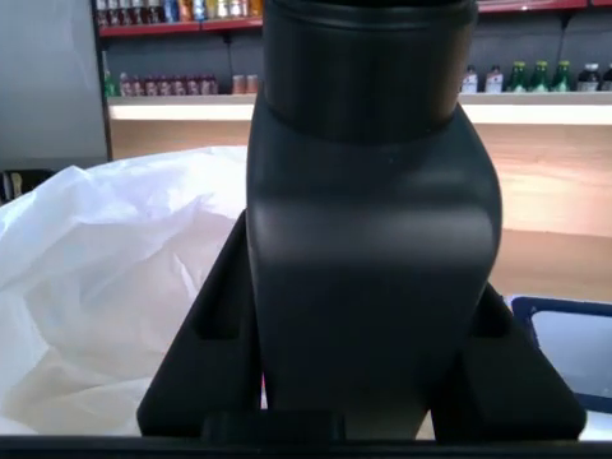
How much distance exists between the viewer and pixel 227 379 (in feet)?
0.231

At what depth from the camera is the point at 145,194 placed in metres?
0.298

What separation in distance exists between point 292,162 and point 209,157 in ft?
0.873

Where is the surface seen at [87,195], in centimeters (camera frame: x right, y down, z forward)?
(-14.3, -2.2, 27.3)

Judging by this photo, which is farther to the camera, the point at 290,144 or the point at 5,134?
the point at 5,134

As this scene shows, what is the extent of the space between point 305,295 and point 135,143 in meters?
0.645

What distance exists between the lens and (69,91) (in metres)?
0.534

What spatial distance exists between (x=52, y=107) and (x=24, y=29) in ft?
0.329

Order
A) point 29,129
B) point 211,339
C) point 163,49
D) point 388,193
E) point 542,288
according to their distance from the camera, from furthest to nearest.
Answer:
point 163,49, point 29,129, point 542,288, point 211,339, point 388,193

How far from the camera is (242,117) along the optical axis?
1.596 feet

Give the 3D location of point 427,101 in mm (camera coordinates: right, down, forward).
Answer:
(17, -18, 58)

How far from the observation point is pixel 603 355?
244 mm

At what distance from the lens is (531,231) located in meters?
0.540

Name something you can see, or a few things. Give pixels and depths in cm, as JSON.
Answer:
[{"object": "bottle", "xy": [366, 204], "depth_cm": 5.6}]

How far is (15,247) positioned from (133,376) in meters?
0.131

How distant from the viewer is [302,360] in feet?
0.242

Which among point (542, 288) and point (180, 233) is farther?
point (542, 288)

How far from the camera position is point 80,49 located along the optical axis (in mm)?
526
